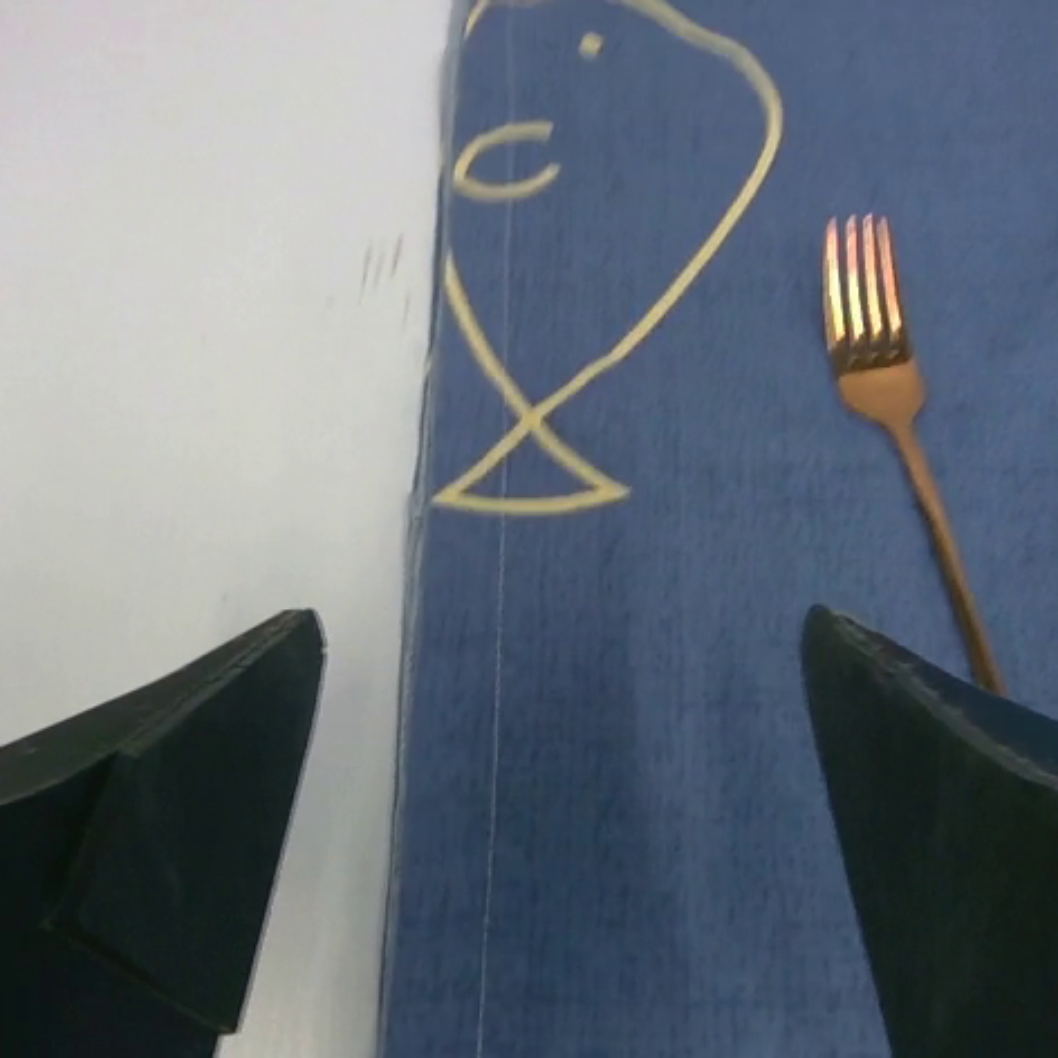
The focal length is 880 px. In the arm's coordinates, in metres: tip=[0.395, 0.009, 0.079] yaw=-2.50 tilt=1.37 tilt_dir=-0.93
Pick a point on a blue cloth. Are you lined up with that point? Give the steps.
Blue cloth: at (622, 873)
Going straight down, the gripper lands at: (557, 731)
Error right in the image ≈ 0.014 m
Error up in the image ≈ -0.031 m
Image right, in the arm's axes = (cos(yaw), sin(yaw)) = (cos(-2.50), sin(-2.50)) = (-0.801, -0.598)
Image up, in the arm's axes = (-sin(yaw), cos(yaw)) = (0.598, -0.801)
Move = error right × image right + error up × image up = 0.014 × (-0.801, -0.598) + (-0.031) × (0.598, -0.801) = (-0.030, 0.016) m
New position = tip + move = (0.395, 0.009) + (-0.030, 0.016) = (0.365, 0.025) m
Distance to move = √((-0.030)² + 0.016²) = 0.034 m
Lined up (within 0.02 m)? 0.034 ≥ 0.02, so no
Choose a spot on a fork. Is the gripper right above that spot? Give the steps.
Fork: at (866, 330)
Going straight down, the gripper lands at: (557, 731)
Error right in the image ≈ 0.087 m
Error up in the image ≈ 0.113 m
Image right, in the arm's axes = (cos(yaw), sin(yaw)) = (cos(-2.50), sin(-2.50)) = (-0.801, -0.598)
Image up, in the arm's axes = (-sin(yaw), cos(yaw)) = (0.598, -0.801)
Move = error right × image right + error up × image up = 0.087 × (-0.801, -0.598) + 0.113 × (0.598, -0.801) = (-0.002, -0.143) m
New position = tip + move = (0.395, 0.009) + (-0.002, -0.143) = (0.393, -0.134) m
Distance to move = √((-0.002)² + (-0.143)²) = 0.143 m
Lined up (within 0.02 m)? 0.143 ≥ 0.02, so no
